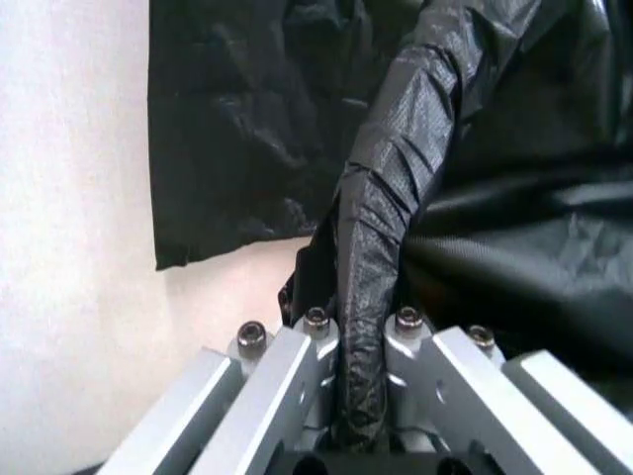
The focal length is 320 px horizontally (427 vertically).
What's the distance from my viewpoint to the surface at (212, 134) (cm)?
27.5 cm

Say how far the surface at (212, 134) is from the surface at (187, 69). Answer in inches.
1.8 in

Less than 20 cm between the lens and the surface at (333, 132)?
No

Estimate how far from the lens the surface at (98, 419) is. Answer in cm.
37.9 cm

